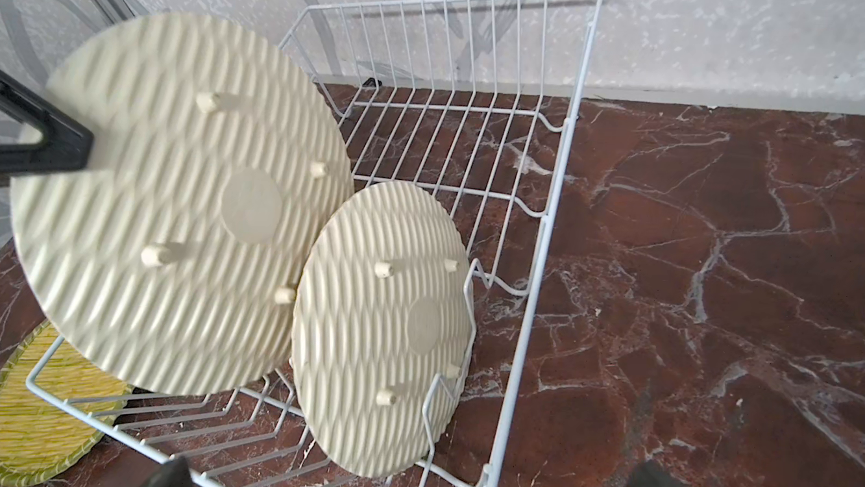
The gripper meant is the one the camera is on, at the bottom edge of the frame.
Q1. I need to line up with the ribbed cream plate at (165, 242). How far sideways? Use inches. Count right as positive.
A1. -4.2

Q2. Compute the distance along the gripper's forward axis from the finger tips to the ribbed cream plate at (165, 242). Use inches.
A2. 4.2

